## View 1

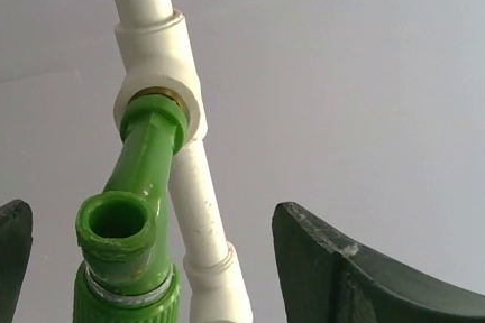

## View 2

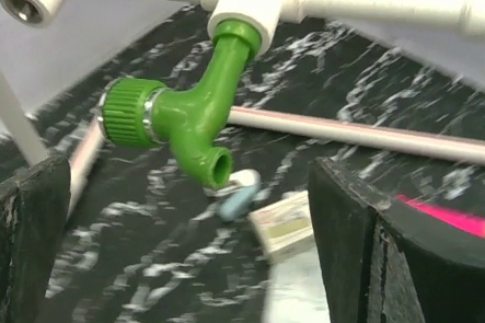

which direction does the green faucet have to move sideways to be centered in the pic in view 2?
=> Right
